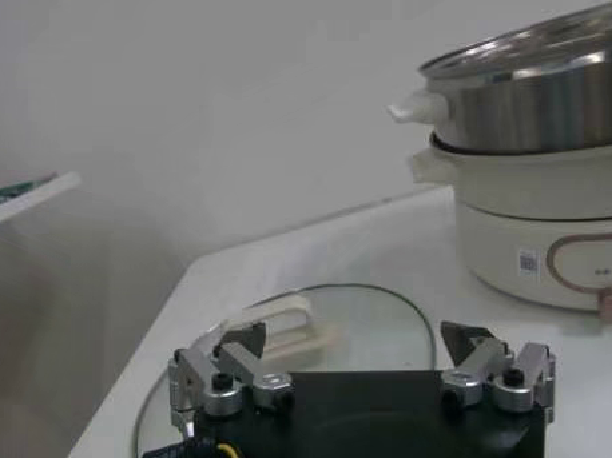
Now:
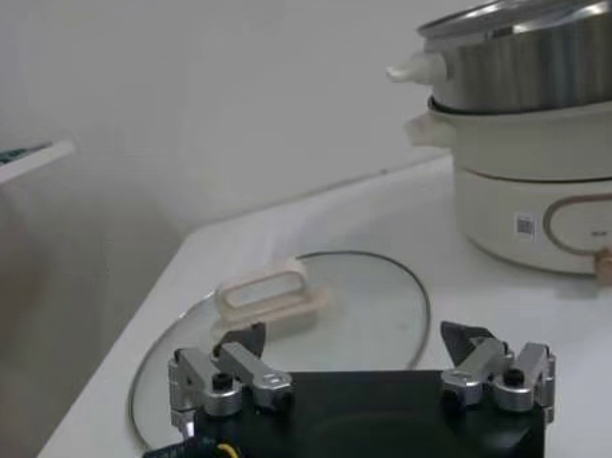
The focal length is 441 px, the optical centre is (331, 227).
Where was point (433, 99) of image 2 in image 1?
[435, 135]
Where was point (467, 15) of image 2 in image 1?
[467, 52]
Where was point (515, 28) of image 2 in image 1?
[514, 74]
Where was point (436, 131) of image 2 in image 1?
[438, 168]
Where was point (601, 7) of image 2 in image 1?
[598, 56]
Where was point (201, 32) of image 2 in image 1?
[206, 67]
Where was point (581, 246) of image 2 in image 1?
[585, 284]
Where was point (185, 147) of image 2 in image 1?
[189, 178]
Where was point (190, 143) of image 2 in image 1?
[194, 174]
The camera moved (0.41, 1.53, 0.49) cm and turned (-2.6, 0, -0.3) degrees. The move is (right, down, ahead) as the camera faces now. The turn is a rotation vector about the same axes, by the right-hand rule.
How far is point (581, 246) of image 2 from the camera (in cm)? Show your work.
Match in image 1: (585, 284)
Lens distortion: small
Corrected for the turn = (585, 284) rotated by (2.6, 0, 0.3) degrees = (584, 265)
Disparity in y = 265 - 246 = 19 px
Pixels from centre = 265 - 227 = 38 px
Depth = (focal length * move down - pixels from centre * move ahead) / disparity = (441 * 1.53 - 38 * 0.49) / 19 = (674.73 - 18.62) / 19 = 656.11 / 19 = 34.5 cm
